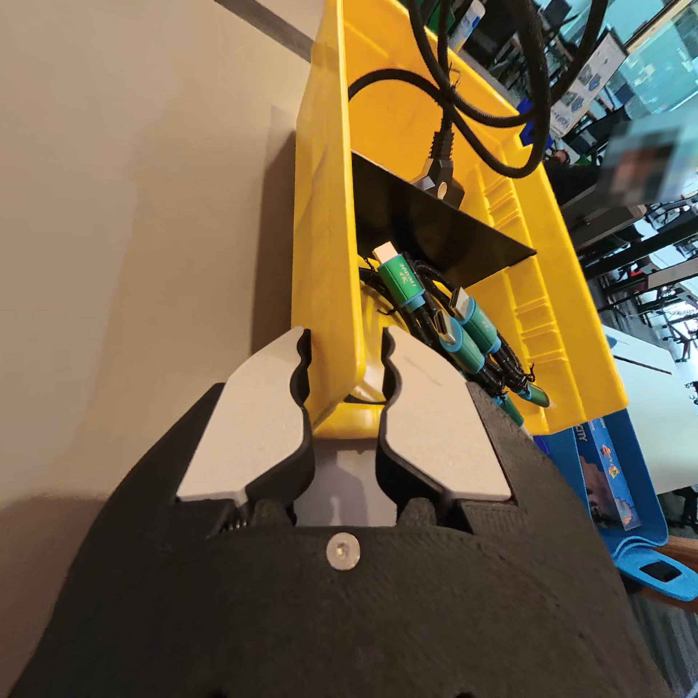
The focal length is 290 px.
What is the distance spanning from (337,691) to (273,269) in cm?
21.0

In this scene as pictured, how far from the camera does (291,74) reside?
29.7cm

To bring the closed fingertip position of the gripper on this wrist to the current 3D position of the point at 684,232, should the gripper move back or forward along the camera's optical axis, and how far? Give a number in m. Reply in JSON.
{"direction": "forward", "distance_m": 0.746}

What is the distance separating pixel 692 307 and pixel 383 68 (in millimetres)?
6174

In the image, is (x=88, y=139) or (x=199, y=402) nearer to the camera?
(x=199, y=402)

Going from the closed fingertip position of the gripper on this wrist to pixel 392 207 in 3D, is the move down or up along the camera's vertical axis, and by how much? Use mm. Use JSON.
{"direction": "up", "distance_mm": 88}

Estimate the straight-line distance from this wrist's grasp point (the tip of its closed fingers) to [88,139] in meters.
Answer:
0.198

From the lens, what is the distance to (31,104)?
0.167 m

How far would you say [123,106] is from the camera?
194 mm

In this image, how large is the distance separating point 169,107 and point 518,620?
0.314m

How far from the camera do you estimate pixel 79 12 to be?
201mm

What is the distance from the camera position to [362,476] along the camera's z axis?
19.5cm

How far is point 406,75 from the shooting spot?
0.763 feet

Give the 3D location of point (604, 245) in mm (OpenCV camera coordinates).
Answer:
(1623, -658, 1864)

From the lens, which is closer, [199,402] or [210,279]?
[199,402]

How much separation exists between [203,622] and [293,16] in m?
0.510

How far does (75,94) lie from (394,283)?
23.0cm

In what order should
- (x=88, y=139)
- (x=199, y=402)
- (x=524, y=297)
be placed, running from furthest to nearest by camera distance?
(x=524, y=297), (x=88, y=139), (x=199, y=402)

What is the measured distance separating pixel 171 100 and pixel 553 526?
31.8 centimetres

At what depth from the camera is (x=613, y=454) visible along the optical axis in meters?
0.686

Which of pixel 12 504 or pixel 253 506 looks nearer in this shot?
pixel 253 506

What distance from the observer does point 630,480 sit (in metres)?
0.666

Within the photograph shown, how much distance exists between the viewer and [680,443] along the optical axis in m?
1.496

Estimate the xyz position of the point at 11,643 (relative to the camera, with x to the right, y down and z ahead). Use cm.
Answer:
(-12.2, 10.6, 10.6)

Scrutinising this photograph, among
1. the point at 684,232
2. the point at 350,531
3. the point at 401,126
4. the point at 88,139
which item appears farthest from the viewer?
the point at 684,232

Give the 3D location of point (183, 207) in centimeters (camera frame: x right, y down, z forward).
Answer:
(-10.9, -9.4, 19.3)

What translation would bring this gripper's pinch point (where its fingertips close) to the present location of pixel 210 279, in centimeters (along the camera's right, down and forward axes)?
(-8.7, -3.6, 4.2)
